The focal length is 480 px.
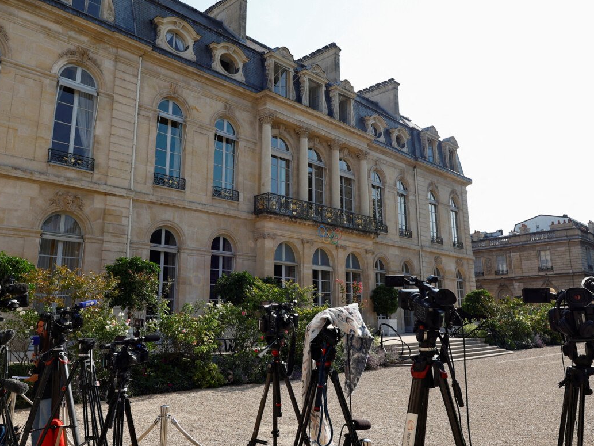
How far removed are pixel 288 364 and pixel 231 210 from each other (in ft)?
45.2

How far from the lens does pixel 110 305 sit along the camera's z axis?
11068 millimetres

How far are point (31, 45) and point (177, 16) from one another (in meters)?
5.09

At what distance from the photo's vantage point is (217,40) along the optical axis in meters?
17.7

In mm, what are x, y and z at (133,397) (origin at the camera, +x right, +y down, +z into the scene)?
(-2935, 3137, 9061)

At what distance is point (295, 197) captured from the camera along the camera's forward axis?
756 inches

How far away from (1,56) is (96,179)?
12.4 feet

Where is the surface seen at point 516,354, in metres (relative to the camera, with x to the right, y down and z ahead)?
(7.78, 4.61, 17.07)

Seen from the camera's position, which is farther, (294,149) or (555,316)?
(294,149)

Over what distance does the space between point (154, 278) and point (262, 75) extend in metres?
10.1

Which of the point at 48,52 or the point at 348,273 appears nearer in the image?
the point at 48,52

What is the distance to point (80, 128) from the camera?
13678mm

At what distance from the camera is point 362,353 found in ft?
9.92

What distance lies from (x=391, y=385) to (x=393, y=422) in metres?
3.46

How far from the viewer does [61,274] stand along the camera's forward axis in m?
9.96

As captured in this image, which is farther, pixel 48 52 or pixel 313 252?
pixel 313 252

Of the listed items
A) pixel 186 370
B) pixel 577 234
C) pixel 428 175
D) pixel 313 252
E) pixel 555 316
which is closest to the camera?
pixel 555 316

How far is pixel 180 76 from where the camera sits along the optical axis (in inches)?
635

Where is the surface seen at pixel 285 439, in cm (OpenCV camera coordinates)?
(-12, 261, 601)

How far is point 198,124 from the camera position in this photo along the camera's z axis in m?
16.4

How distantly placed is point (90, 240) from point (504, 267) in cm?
4299

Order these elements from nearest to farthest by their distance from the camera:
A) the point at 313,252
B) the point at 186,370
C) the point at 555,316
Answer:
the point at 555,316 → the point at 186,370 → the point at 313,252

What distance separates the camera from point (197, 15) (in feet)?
63.1
